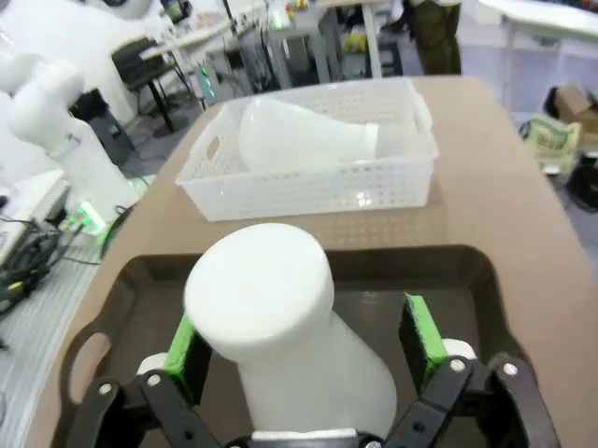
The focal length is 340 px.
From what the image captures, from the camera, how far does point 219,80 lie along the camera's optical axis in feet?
9.432

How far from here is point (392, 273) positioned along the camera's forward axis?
296 mm

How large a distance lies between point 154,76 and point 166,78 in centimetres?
145.7

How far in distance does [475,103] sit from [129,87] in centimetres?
286.1

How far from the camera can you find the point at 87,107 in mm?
2255

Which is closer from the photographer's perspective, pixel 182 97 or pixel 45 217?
pixel 45 217

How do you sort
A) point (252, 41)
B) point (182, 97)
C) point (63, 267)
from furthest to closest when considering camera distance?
point (182, 97), point (252, 41), point (63, 267)

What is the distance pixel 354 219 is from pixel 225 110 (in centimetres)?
27.1

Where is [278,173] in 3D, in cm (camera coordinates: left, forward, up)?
(2.1, 33.8, 6.1)

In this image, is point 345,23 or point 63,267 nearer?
point 63,267

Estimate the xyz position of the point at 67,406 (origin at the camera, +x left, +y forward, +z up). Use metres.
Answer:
(0.231, 0.249, -0.172)

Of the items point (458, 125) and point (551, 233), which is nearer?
point (551, 233)

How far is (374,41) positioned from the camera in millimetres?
1927

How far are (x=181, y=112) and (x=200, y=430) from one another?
350.8 centimetres

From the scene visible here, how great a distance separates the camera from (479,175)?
0.374 metres

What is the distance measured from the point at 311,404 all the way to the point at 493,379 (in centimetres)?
7.2

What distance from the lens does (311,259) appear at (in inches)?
4.15

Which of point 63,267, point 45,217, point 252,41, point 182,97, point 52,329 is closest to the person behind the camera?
point 52,329

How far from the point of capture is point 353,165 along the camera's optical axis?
317 mm

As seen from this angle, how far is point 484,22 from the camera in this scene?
350.4 cm

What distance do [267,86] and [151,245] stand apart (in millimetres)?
2219

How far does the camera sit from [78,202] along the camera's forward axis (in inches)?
25.61

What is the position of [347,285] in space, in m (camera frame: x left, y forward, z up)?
(-0.043, 0.307, -0.047)
